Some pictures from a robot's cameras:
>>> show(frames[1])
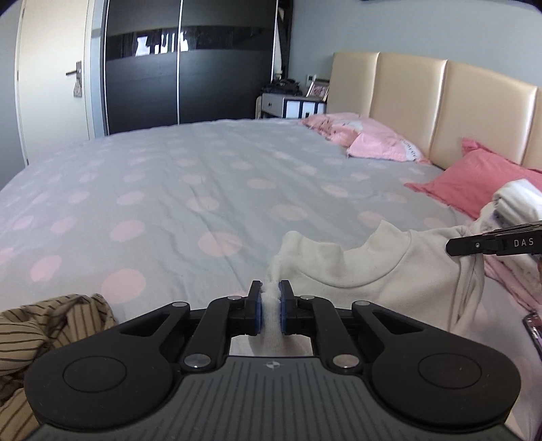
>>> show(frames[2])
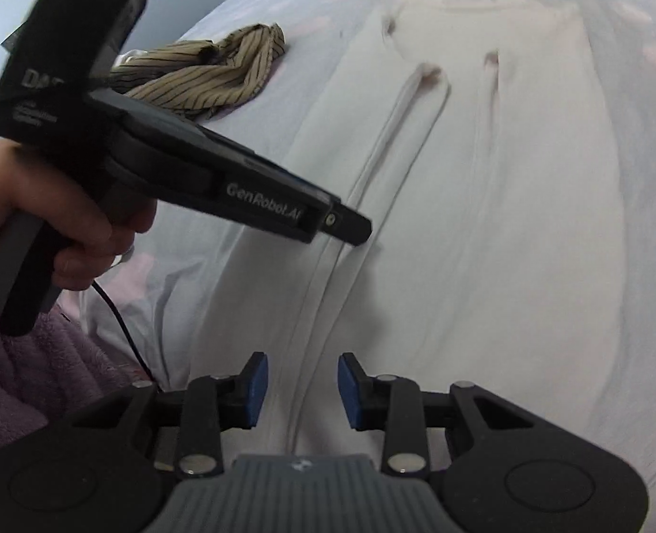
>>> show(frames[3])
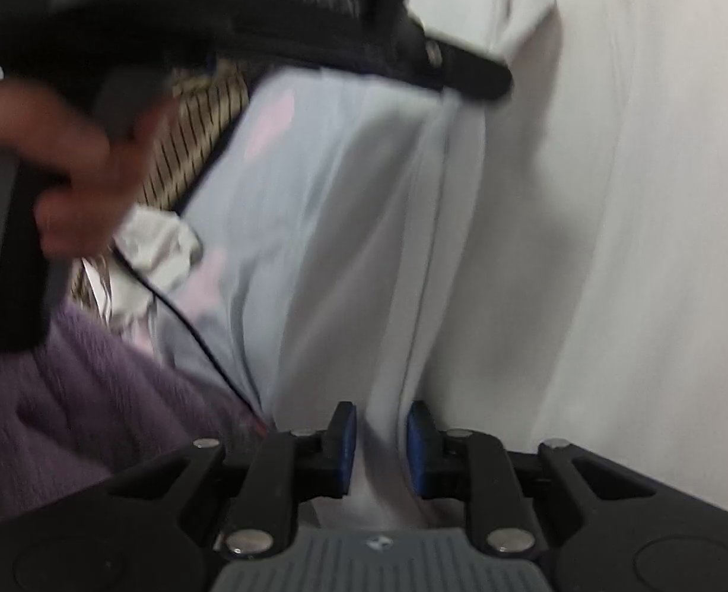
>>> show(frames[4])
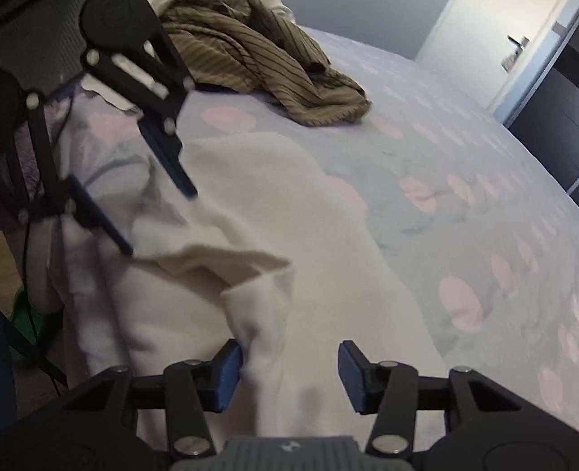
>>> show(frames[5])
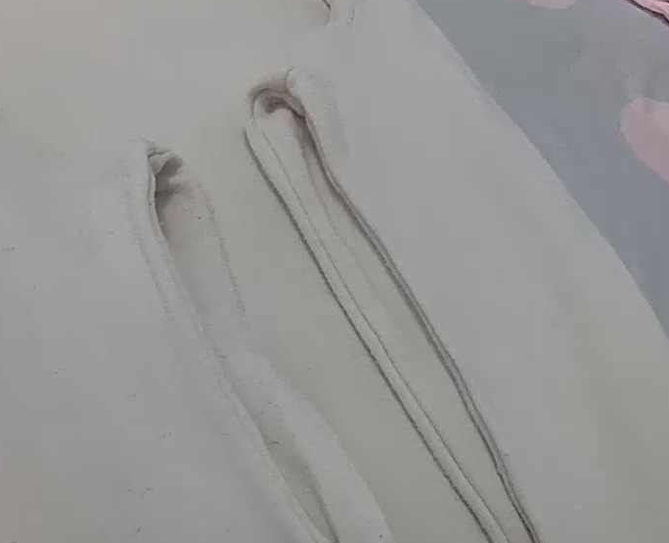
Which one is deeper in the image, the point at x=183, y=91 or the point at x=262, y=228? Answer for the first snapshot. point at x=183, y=91
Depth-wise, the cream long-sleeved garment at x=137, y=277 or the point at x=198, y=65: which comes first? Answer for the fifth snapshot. cream long-sleeved garment at x=137, y=277
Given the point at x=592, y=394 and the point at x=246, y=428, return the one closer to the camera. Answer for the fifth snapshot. point at x=246, y=428
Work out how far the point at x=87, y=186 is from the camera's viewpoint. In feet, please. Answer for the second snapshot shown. 0.4
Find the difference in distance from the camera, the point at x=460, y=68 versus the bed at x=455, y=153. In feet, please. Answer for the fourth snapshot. 5.2
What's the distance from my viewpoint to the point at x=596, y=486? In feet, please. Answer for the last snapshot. 0.7
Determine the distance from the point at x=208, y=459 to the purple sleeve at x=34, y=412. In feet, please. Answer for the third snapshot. 0.7
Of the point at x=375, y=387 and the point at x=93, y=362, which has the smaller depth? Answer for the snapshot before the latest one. point at x=375, y=387
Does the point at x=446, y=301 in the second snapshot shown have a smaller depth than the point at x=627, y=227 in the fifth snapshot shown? Yes.
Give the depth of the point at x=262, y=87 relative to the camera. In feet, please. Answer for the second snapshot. 1.3
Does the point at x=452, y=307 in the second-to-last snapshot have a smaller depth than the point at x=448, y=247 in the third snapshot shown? No.
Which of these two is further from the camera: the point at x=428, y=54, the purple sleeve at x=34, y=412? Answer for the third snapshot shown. purple sleeve at x=34, y=412
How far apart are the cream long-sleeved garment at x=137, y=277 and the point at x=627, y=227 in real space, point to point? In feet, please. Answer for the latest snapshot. 0.7
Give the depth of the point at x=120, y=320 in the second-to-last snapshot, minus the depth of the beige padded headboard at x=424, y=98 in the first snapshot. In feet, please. -2.5
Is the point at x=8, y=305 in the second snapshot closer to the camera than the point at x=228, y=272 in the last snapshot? Yes.
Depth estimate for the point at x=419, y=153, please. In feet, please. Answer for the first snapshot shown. 3.3
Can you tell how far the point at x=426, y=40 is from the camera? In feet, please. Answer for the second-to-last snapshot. 7.9
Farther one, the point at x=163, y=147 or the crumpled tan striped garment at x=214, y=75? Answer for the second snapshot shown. crumpled tan striped garment at x=214, y=75
